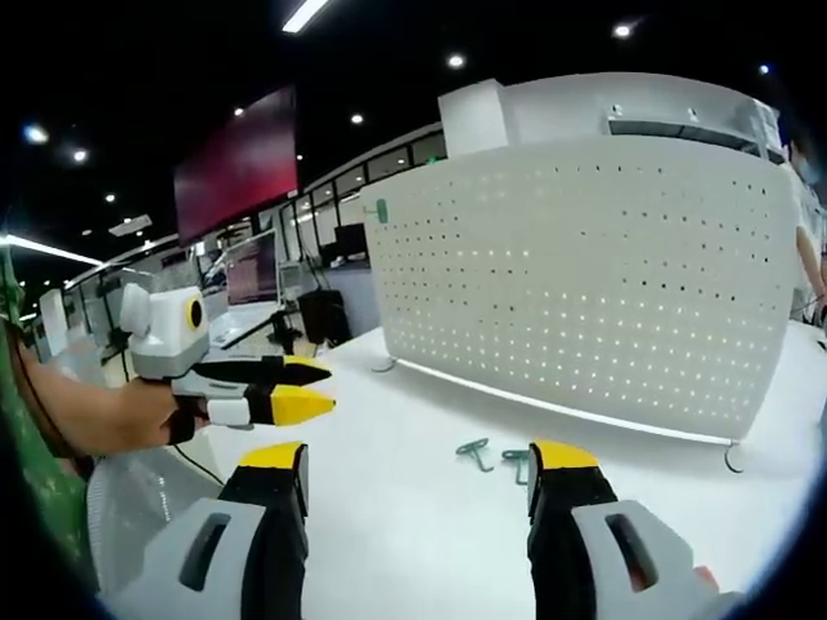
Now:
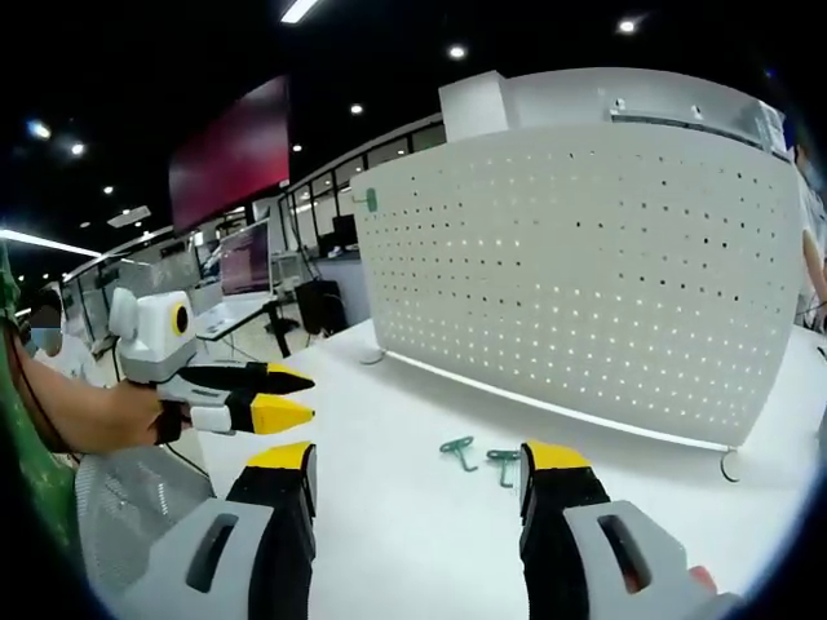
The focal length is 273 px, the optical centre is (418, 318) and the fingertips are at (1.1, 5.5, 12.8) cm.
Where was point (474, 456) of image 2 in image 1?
[490, 457]
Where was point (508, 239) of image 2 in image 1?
[516, 249]
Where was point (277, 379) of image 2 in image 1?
[294, 371]
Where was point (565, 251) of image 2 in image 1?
[570, 259]
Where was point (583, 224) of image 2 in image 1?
[587, 233]
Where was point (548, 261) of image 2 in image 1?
[555, 269]
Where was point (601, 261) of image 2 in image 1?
[604, 268]
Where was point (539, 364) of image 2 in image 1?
[548, 368]
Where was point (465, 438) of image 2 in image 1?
[481, 440]
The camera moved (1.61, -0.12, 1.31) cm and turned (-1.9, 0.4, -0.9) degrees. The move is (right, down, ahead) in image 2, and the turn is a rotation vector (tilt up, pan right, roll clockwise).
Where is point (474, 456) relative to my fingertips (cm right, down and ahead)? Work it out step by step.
Match in image 1: (490, 457)
Lens distortion: too large to triangulate
Depth by eye: about 29.8 cm
Right of the camera: about 6.9 cm
Down from the camera: about 16.8 cm
From the fingertips = (right, down, depth) - fingertips = (6.9, 16.8, 29.8) - (1.1, 5.5, 12.8) = (5.8, 11.3, 17.0) cm
Would the fingertips close on that exact spot? no
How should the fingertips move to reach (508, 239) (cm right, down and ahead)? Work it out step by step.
Match in image 1: (516, 249)
Lens distortion: small
With the camera's turn undone = (516, 249) rotated by (1.9, -0.4, 0.9) degrees = (516, 241)
Parallax in x = 516 - 508 = 8 px, too small to triangulate
Depth by eye: about 31.2 cm
Right of the camera: about 11.0 cm
Down from the camera: about -9.7 cm
From the fingertips = (right, down, depth) - fingertips = (11.0, -9.7, 31.2) - (1.1, 5.5, 12.8) = (9.9, -15.2, 18.4) cm
Would the fingertips close on that exact spot? no
